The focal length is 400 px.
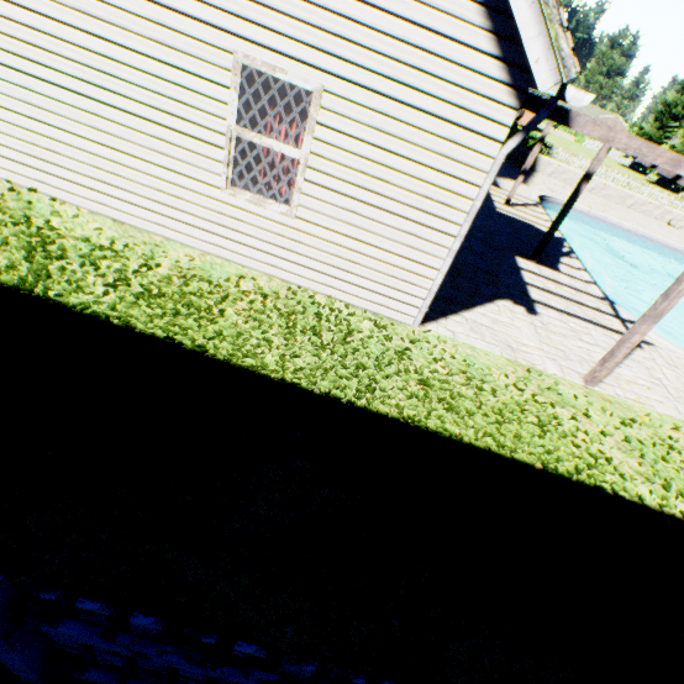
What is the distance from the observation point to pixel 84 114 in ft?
17.0

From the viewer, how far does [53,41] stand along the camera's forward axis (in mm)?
4782

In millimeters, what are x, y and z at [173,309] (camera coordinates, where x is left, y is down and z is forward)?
(1969, -378, 4742)

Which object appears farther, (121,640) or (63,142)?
(63,142)

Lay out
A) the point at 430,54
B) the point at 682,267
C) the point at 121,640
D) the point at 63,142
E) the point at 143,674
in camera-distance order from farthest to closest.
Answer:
the point at 682,267
the point at 63,142
the point at 430,54
the point at 143,674
the point at 121,640

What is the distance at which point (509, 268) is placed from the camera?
9304 millimetres

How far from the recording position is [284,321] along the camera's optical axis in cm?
520

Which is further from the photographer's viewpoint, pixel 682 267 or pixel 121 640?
pixel 682 267

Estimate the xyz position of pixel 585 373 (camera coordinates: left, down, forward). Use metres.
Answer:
(-4.17, 0.54, 6.56)

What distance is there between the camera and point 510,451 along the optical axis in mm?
4476

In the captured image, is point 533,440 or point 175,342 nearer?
point 175,342

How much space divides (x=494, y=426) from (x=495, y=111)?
3555 millimetres

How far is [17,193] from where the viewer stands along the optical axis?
5.69 meters

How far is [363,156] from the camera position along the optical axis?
190 inches

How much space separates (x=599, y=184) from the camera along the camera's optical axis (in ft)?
71.7

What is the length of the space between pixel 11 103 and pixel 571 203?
1026 cm

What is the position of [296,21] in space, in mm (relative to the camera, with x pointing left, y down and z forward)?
(458, -3305, 4225)

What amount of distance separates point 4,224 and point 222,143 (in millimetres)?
2914

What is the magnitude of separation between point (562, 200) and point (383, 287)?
16638 mm

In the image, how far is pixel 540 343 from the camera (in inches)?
271

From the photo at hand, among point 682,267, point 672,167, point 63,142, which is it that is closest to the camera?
point 672,167

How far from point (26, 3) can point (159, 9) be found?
1.55 metres

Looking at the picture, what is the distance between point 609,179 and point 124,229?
2862 cm
